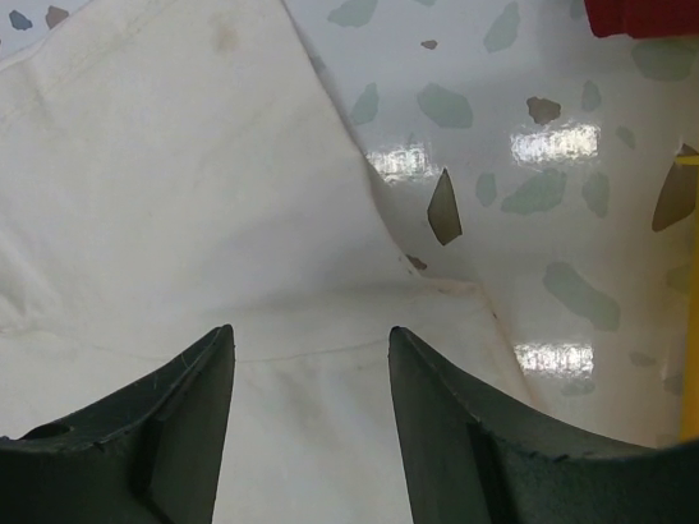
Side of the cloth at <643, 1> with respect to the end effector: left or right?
Right
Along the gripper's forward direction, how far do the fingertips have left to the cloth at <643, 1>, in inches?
1.4 in
